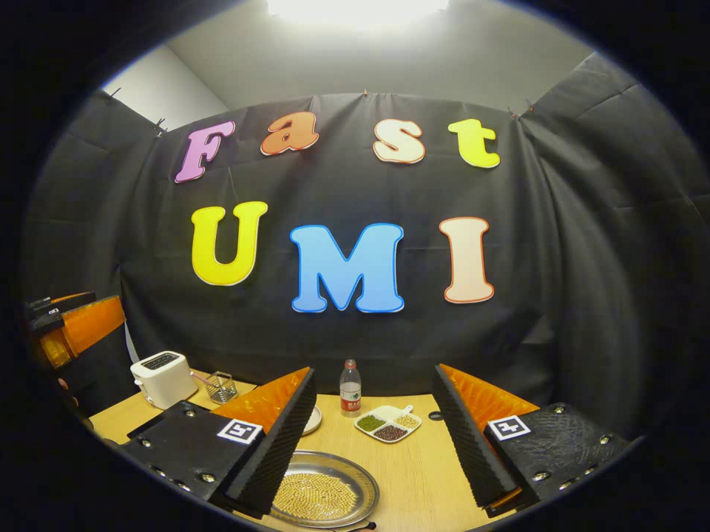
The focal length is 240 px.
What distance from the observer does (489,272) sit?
2.270 feet

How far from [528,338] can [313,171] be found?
1.00m

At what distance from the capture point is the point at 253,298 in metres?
0.73

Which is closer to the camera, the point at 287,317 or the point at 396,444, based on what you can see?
the point at 396,444

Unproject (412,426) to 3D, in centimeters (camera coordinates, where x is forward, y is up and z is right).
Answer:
(48.6, -49.1, 14.6)

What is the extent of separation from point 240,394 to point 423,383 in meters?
0.64

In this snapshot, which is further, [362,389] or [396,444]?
[362,389]

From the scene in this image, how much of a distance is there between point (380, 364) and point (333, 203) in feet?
2.00

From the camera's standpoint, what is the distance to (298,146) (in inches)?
30.03

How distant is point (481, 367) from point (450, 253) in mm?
466

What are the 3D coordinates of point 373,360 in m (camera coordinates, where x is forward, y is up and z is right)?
(0.704, -0.342, 0.057)

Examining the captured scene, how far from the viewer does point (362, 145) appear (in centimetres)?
75.6

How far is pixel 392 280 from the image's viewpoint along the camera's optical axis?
707 millimetres

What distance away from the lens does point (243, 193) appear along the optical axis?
29.45 inches

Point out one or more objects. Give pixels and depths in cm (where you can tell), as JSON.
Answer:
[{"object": "toaster", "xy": [162, 376]}, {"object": "bottle", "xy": [350, 387], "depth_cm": 57.9}, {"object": "divided dish", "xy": [387, 425], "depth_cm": 50.7}]

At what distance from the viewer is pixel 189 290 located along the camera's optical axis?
718 mm

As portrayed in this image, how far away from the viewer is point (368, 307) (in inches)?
27.79
